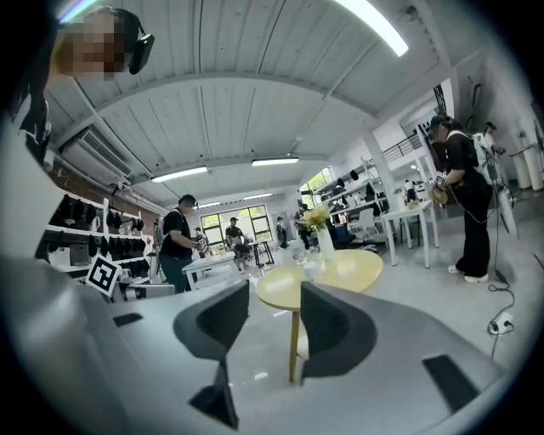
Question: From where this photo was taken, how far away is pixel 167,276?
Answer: approximately 125.2 cm

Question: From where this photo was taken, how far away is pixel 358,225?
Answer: approximately 254.2 cm

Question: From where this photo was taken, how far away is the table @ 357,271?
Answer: approximately 42.4 cm

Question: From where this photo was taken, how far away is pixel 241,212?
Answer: approximately 492.2 cm

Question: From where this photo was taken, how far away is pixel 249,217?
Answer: approximately 497.2 cm

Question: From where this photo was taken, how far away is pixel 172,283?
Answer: approximately 127.2 cm

